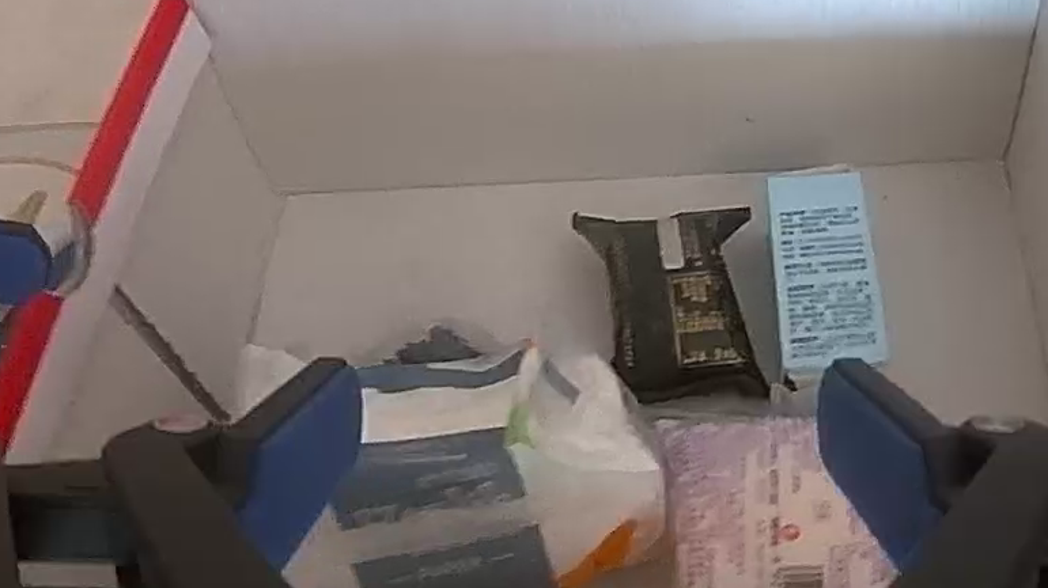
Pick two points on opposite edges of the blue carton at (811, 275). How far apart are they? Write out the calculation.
Actual span ≈ 3.1 cm
Opposite edges: (773, 279), (876, 269)
Span in the image = sqrt((876 - 773)^2 + (279 - 269)^2) = 103 px
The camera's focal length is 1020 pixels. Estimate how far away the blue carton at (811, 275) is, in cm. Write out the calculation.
Distance = focal length * actual span / span in the image = 1020 * 3.1 / 103 = 30.7 cm
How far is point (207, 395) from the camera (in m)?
0.307
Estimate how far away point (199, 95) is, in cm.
31.8
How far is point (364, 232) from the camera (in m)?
0.365
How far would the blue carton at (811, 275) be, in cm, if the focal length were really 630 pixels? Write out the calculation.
Distance = focal length * actual span / span in the image = 630 * 3.1 / 103 = 19.0 cm
